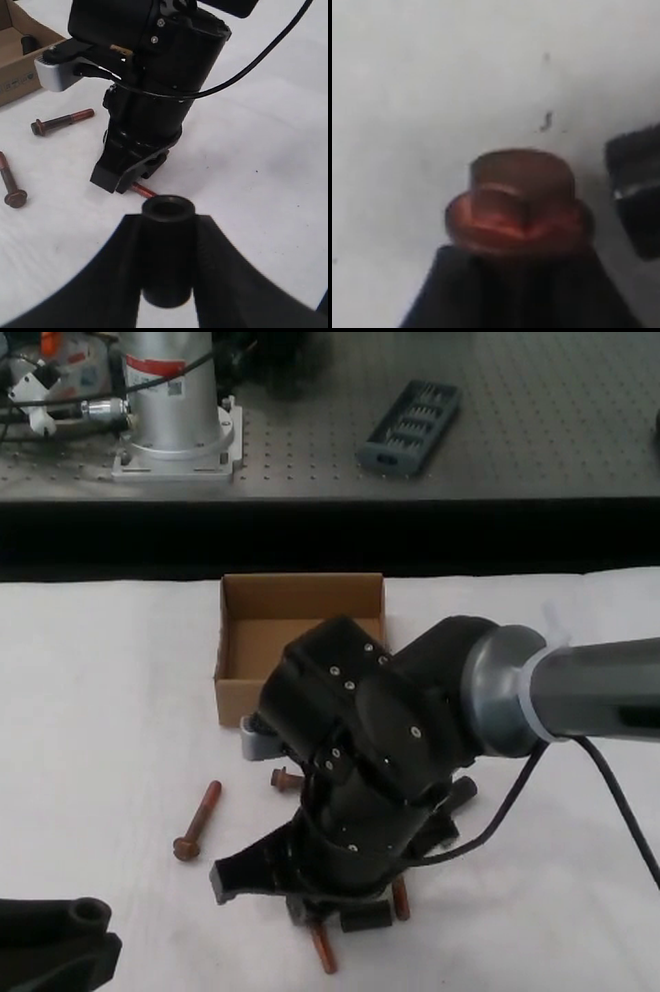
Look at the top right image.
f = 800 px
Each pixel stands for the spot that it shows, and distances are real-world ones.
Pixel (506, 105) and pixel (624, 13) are 0.9 in apart.
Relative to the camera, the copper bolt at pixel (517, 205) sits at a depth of 3.9 in.
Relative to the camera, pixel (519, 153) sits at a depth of 4.2 in.
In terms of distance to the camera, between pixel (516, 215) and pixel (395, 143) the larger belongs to pixel (395, 143).
